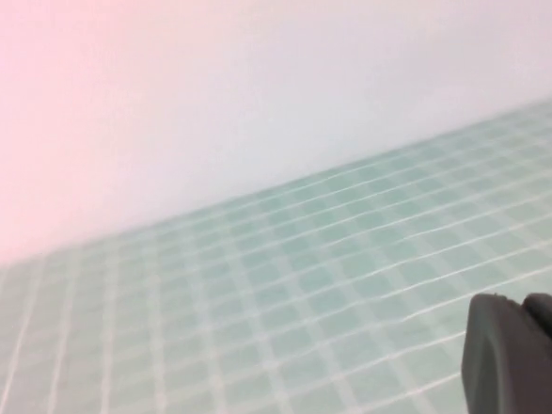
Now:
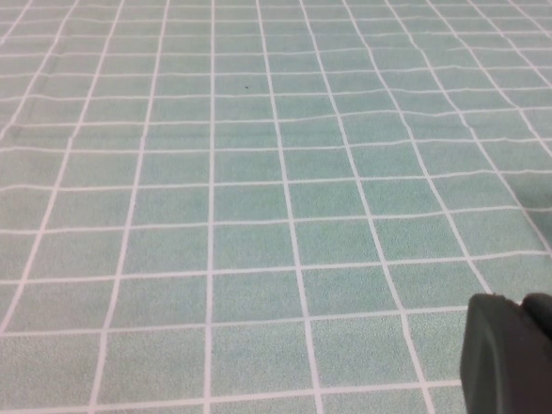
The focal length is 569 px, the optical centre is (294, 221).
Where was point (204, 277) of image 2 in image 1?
out of view
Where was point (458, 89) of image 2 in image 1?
[418, 284]
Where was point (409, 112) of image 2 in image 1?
[383, 322]
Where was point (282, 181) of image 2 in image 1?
out of view
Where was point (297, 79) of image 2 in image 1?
[280, 313]
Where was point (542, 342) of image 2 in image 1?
on the gripper
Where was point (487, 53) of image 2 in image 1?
[434, 234]
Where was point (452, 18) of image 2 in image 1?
[396, 204]
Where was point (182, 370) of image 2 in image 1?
out of view
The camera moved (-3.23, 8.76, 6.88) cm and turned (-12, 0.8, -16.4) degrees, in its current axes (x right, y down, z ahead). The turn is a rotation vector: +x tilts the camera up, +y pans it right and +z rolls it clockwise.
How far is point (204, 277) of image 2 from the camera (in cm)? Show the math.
In image 1: out of view, so can't triangulate
Estimated depth ≈ 31.2 cm
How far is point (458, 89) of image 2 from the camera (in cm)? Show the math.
In image 1: (418, 284)
Lens distortion: small
Without the rotation = (418, 284) rotated by (12, -0.8, 16.4) degrees = (403, 197)
Disparity in y = 197 - 89 = 108 px
Pixels from centre = 197 - 221 = -24 px
Depth = (focal length · move down - pixels from centre · move ahead) / disparity = (569 · 8.76 - (-24) · 6.88) / 108 = (4984.44 - (-165.12)) / 108 = 5149.56 / 108 = 47.7 cm
